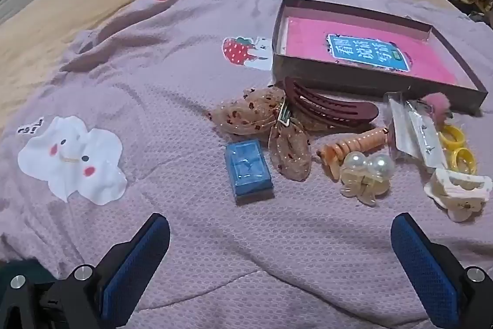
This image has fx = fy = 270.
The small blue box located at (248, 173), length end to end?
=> 4.5 cm
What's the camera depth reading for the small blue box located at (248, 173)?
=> 20.6 cm
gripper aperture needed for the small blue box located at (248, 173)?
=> 3.0 cm
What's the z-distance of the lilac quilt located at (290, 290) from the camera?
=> 16.9 cm
